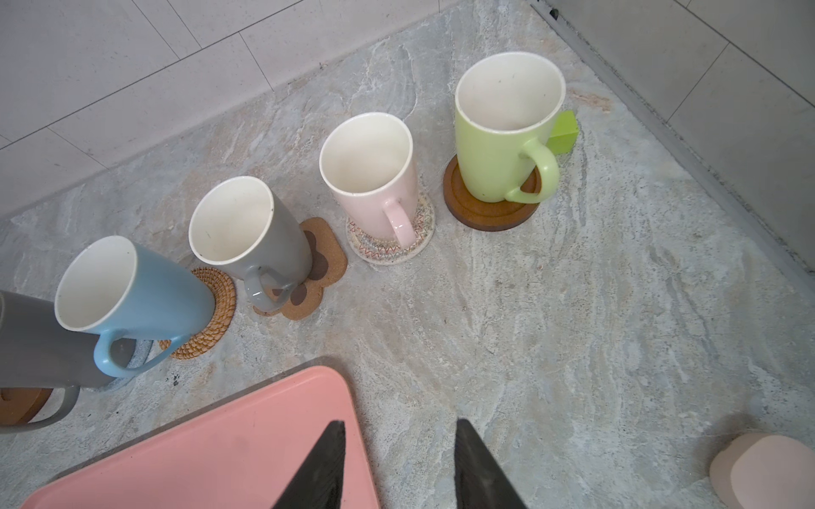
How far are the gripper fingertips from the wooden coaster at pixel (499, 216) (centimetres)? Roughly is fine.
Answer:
26 cm
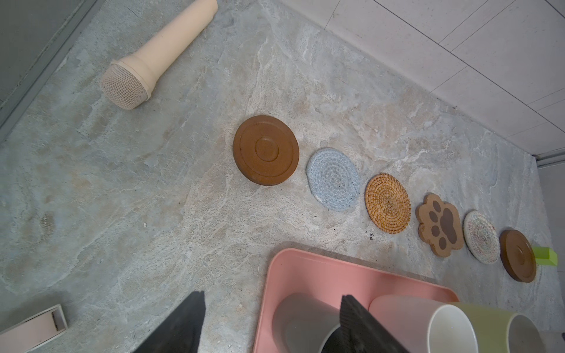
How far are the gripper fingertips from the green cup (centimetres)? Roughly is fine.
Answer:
33 cm
